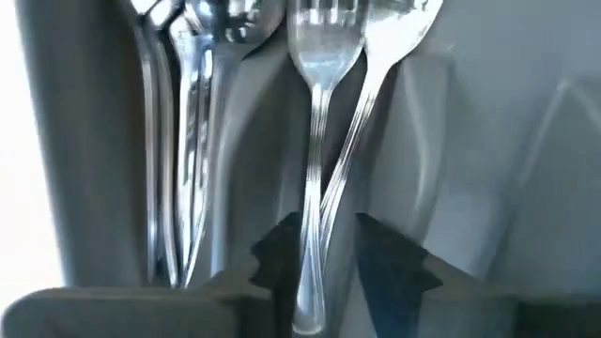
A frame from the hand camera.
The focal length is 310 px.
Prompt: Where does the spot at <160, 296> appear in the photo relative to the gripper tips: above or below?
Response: below

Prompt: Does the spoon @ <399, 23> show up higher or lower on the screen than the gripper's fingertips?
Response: higher

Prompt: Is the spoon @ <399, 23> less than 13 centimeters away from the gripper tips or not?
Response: yes

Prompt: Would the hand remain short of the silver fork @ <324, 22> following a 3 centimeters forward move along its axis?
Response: no

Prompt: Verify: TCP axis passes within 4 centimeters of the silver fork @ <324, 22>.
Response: no

